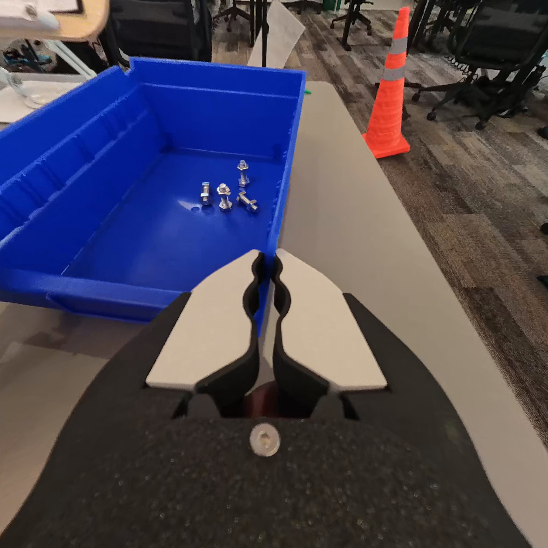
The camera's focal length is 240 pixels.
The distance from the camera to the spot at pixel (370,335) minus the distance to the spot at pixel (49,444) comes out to -75 millimetres.
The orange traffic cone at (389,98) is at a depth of 1477 millimetres.
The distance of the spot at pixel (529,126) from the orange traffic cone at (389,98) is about 1676 millimetres.
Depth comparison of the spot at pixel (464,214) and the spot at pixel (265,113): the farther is the spot at pixel (464,214).
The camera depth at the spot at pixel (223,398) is 70 millimetres.
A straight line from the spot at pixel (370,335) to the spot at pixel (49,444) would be 209 millimetres long.
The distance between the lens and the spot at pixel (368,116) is 2104 millimetres.
